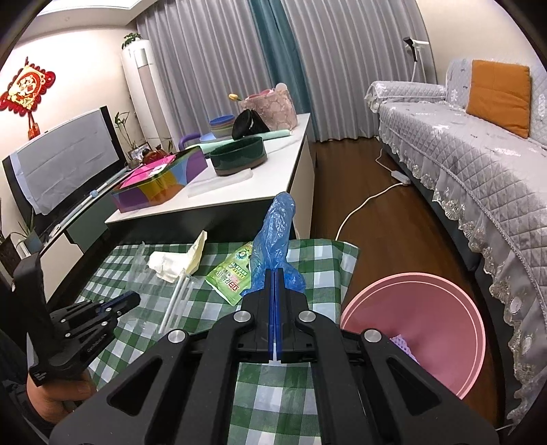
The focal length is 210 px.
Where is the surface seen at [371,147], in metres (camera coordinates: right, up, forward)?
(0.878, 0.693, 1.641)

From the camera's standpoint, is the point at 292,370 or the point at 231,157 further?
the point at 231,157

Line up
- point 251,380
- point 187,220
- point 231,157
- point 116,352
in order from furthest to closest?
1. point 231,157
2. point 187,220
3. point 116,352
4. point 251,380

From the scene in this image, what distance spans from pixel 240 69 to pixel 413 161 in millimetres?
1812

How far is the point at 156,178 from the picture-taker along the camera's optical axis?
434mm

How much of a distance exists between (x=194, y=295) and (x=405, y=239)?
0.761m

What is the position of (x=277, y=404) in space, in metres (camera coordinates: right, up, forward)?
(0.005, -0.198, 0.170)

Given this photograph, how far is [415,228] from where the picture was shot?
0.731 metres

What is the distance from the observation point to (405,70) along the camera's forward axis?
4.314ft

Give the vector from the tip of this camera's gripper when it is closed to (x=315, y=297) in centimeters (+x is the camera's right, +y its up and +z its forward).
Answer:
(5.9, -6.5, 15.1)

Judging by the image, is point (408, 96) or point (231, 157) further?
point (408, 96)

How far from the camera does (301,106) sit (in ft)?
5.879

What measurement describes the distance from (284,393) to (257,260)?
17.0 cm

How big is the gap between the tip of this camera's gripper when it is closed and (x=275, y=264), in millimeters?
12

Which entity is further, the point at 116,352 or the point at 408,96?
the point at 408,96

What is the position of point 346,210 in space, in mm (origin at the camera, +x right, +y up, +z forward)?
(352, 70, 967)

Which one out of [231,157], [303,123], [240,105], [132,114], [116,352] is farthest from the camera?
[132,114]

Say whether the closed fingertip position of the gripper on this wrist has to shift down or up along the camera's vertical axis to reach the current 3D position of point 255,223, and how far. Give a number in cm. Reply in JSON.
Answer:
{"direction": "up", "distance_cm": 4.0}

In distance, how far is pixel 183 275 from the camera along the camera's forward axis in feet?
1.223

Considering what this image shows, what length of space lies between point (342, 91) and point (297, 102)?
0.455m

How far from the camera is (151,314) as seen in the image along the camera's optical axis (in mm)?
315

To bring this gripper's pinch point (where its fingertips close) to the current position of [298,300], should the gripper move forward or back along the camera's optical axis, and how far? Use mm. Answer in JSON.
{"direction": "back", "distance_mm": 36}

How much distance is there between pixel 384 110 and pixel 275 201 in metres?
1.419

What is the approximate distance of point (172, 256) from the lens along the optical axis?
16.52 inches

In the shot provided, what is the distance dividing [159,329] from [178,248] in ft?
0.713

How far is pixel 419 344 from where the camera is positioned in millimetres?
322

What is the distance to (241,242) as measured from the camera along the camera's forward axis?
0.425 meters
